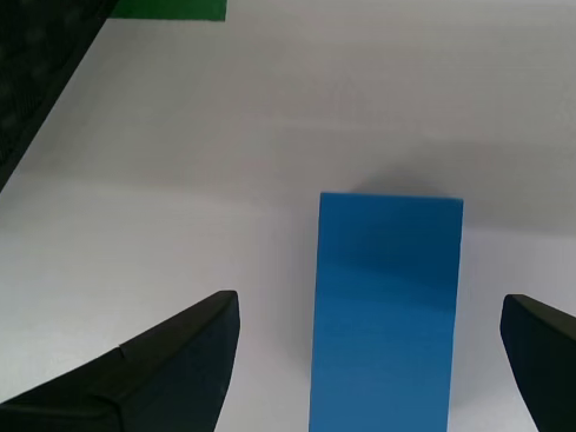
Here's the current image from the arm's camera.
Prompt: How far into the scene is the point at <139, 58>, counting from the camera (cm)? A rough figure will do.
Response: around 19 cm

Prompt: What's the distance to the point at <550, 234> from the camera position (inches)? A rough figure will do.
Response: around 6 in

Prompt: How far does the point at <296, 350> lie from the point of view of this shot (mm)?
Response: around 173 mm

